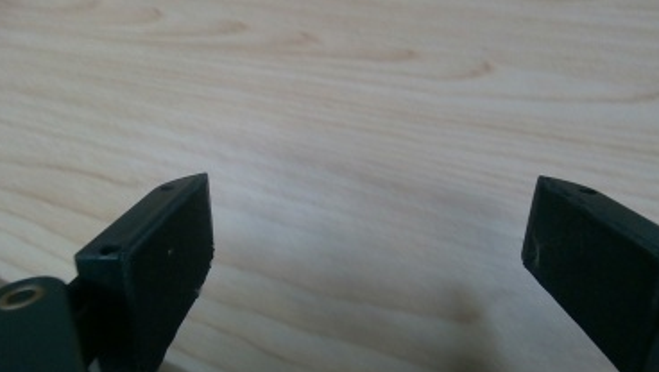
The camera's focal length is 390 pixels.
Input: Estimate depth: the spot at pixel (88, 147). No need to be exact.
Output: approx. 6 inches
Input: Please determine whether the spot at pixel (376, 18) is closer to the camera than the spot at pixel (36, 192).
Output: no
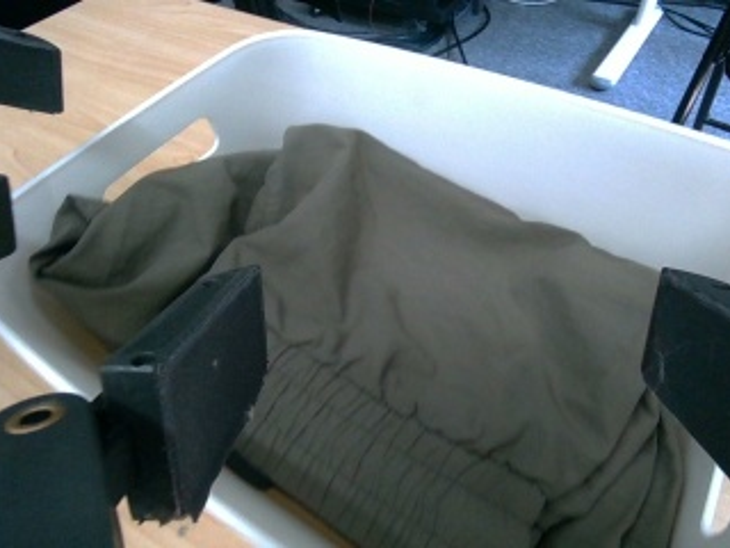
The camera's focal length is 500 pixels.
Input: Estimate depth: the spot at pixel (516, 243). No need to be exact.
Output: approx. 10 inches
Input: Please determine whether the spot at pixel (525, 256) is closer to the camera than the spot at pixel (603, 311).
Output: no
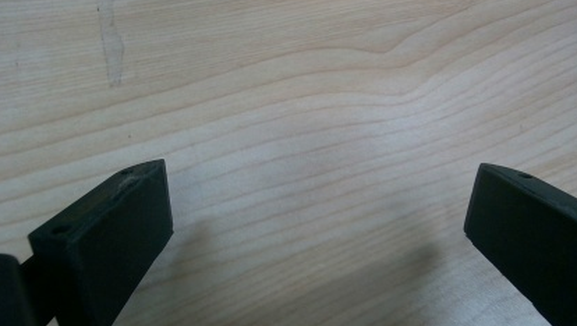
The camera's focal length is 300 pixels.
Input: Estimate depth: the spot at pixel (195, 103). No need to be exact.
Output: approx. 5 inches
Input: Please determine whether the spot at pixel (113, 286) is closer to the camera than the spot at pixel (438, 81).
Output: yes
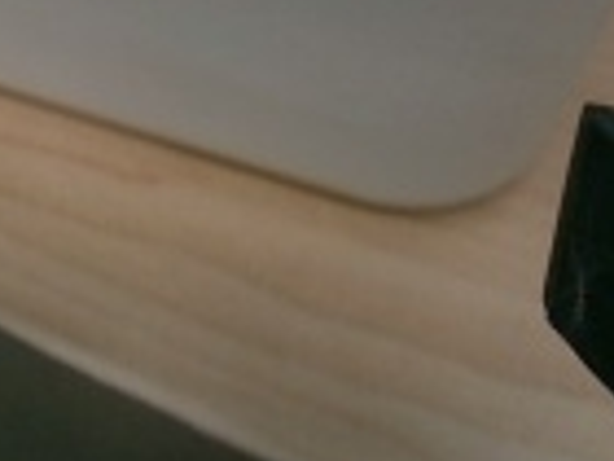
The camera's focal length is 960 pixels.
Input: Estimate depth: the spot at pixel (445, 120). No need to be exact.
Output: approx. 7 inches
Input: Please determine whether the spot at pixel (247, 226) is closer to the camera than the spot at pixel (335, 19).
Output: no
